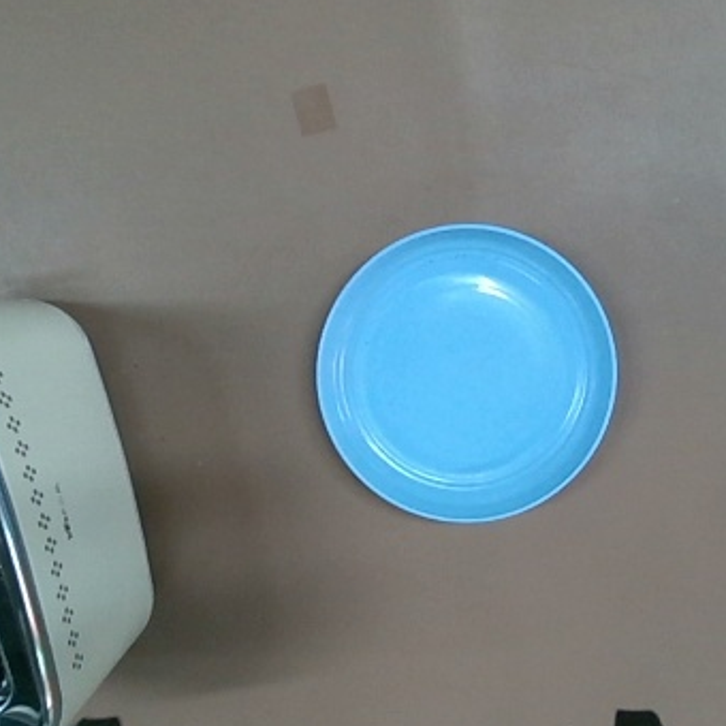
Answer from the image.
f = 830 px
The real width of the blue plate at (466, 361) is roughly 19.9 centimetres.
